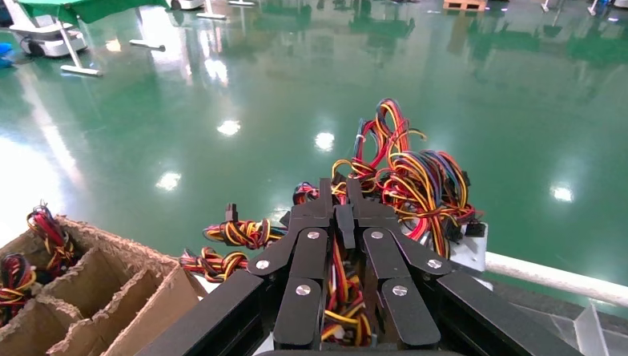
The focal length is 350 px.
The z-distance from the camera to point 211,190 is 2.1 m.
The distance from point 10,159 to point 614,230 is 3.9 m.
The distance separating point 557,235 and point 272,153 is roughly 1.8 m.
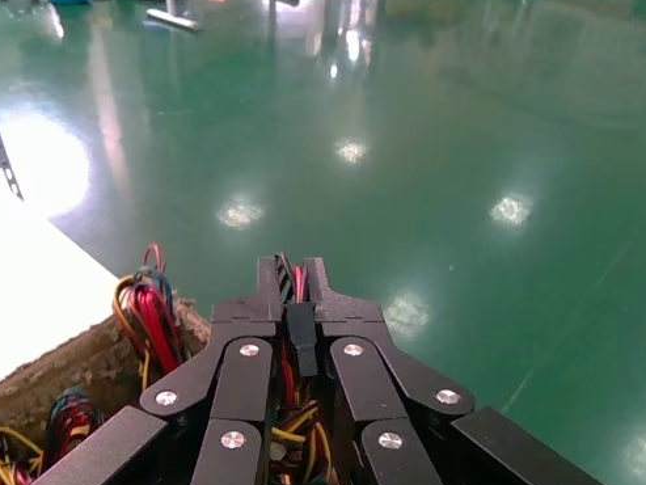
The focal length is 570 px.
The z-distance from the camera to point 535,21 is 3.9 m.
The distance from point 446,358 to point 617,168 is 1.3 m.
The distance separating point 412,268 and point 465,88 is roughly 1.5 m.
